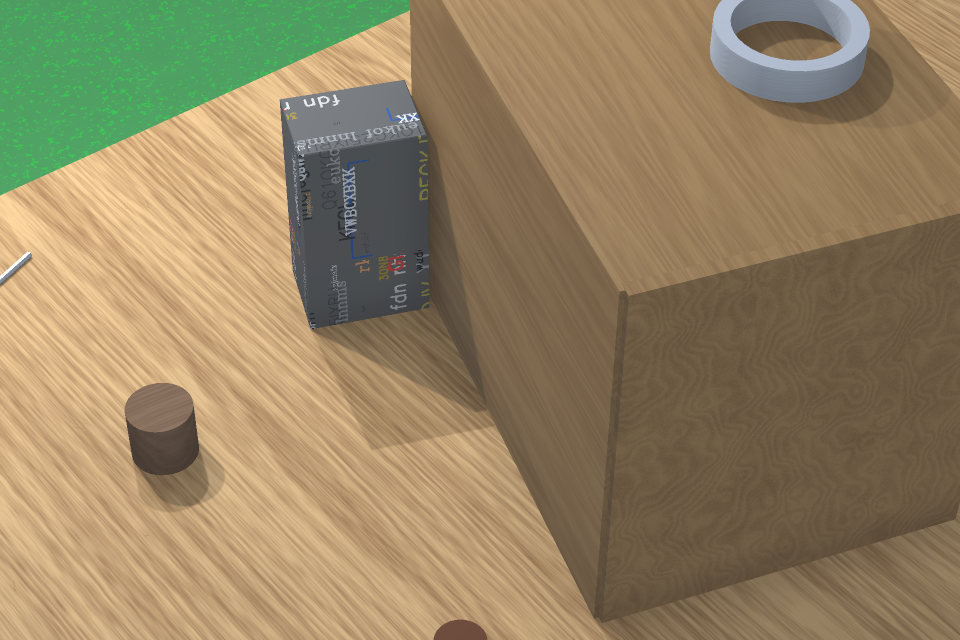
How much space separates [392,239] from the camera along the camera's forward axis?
145.6 centimetres

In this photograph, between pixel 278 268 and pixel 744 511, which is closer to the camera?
pixel 744 511

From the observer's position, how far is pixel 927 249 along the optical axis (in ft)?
3.808

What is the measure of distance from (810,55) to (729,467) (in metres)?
0.267

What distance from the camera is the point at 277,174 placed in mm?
1629

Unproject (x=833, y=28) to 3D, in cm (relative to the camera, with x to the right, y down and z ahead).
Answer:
(22.7, -18.7, 127.0)

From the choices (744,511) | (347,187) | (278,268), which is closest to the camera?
(744,511)

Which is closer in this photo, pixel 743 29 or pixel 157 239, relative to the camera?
pixel 743 29

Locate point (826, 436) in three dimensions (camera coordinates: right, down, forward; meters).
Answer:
(0.218, 0.073, 1.249)

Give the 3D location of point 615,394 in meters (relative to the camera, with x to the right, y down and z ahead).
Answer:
(0.079, 0.044, 1.157)

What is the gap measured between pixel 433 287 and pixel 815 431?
1.228ft

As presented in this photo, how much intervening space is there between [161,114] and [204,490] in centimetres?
182.7

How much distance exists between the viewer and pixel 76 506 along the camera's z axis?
136.8 cm

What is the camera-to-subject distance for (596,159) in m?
1.182

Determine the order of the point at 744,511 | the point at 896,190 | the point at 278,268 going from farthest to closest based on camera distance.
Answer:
1. the point at 278,268
2. the point at 744,511
3. the point at 896,190

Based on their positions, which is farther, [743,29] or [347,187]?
[347,187]

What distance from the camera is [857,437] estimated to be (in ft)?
4.140

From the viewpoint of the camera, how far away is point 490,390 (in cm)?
141.8

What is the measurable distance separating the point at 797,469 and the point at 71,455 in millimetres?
511

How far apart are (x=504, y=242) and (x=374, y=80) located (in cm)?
46.8

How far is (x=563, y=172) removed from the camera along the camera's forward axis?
117.3 centimetres

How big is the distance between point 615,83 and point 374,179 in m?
0.242

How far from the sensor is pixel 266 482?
54.56 inches
